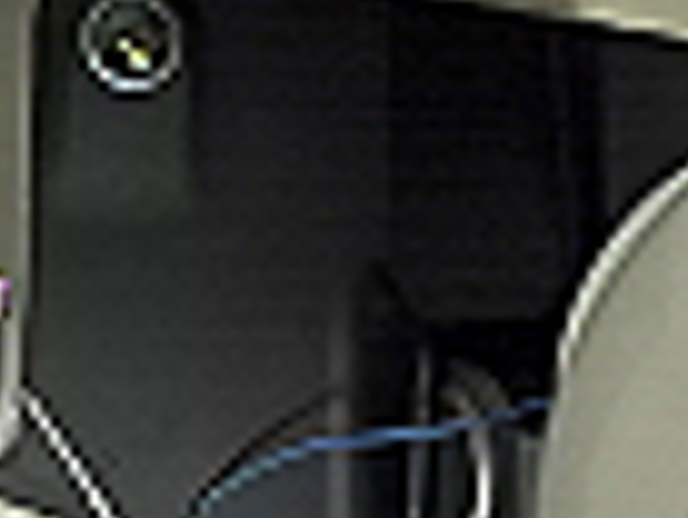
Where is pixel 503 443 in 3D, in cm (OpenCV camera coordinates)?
(8.9, 10.1, 50.5)

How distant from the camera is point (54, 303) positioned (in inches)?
19.53

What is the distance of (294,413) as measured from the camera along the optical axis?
0.55 meters

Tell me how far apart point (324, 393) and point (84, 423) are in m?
0.14

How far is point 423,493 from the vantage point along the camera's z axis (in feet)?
1.76

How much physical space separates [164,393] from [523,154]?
32.7 centimetres

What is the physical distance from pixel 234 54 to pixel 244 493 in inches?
10.13

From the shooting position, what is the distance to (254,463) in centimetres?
53.6

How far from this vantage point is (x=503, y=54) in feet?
2.25

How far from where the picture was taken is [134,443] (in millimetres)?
512

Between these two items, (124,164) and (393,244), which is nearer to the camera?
(124,164)

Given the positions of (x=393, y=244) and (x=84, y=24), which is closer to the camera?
(x=84, y=24)

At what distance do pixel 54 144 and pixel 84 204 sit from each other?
1.42 inches

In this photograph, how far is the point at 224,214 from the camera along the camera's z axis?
0.54m

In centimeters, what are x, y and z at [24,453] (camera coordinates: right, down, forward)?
(-17.0, 10.3, 50.2)

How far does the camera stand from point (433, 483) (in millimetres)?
533

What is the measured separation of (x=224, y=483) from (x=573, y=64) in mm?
410

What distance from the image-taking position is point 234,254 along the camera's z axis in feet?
1.76

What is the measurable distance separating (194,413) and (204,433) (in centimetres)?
1.3

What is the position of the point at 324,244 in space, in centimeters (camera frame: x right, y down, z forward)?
(-1.2, -1.0, 55.9)
